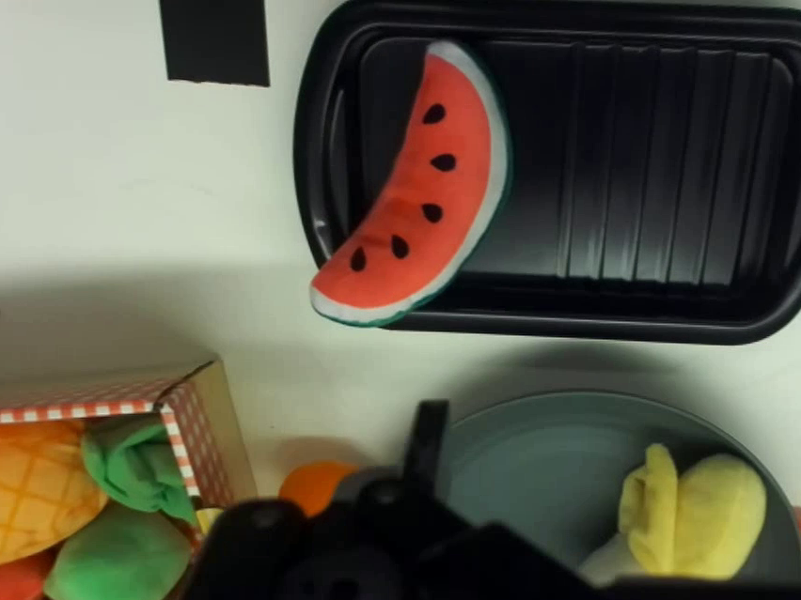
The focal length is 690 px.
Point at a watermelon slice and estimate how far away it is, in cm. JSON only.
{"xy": [408, 247], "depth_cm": 30.2}
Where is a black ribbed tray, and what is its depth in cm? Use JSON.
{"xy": [664, 233], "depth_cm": 34.9}
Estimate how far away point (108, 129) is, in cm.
34.6
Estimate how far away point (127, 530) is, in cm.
38.7
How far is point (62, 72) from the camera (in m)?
0.34
